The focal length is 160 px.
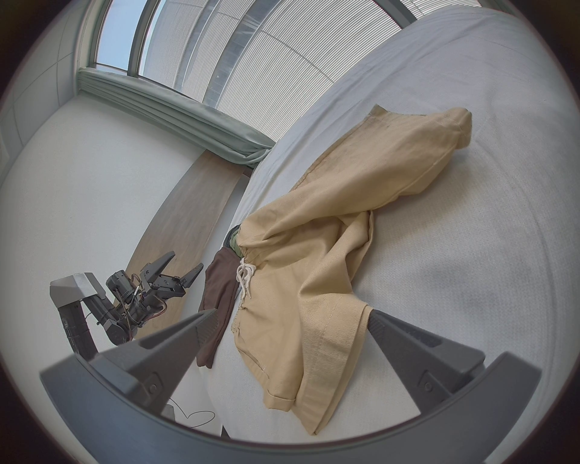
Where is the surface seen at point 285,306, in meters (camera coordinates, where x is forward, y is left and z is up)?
(0.210, 0.006, -0.105)

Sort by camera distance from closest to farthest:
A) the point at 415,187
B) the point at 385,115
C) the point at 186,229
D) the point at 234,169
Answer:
the point at 415,187 < the point at 385,115 < the point at 186,229 < the point at 234,169

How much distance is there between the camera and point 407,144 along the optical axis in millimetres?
94

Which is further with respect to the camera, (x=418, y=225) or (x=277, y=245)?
(x=277, y=245)

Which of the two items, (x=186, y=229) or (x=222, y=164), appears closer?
(x=186, y=229)

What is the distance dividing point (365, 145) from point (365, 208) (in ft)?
0.477

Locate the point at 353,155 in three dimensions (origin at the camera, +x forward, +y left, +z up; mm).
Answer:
(231, -104, 127)

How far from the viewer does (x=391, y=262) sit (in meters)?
0.123

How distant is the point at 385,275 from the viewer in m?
0.123

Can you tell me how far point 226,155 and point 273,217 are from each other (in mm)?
1179

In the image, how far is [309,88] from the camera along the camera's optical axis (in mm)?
836

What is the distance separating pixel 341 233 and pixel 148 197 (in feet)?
4.031

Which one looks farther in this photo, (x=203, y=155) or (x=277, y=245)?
(x=203, y=155)

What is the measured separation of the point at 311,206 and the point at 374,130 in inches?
7.26

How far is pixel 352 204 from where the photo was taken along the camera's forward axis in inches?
5.59

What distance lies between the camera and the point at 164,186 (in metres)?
0.906

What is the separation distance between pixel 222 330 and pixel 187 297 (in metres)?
0.586

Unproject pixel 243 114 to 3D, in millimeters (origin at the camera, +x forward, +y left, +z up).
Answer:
(1032, 370, 931)

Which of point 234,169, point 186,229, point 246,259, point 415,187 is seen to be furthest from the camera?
point 234,169

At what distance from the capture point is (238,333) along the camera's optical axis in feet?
0.871

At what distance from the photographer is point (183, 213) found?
91.0 cm

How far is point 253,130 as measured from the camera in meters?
1.095

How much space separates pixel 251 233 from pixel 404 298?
311 mm
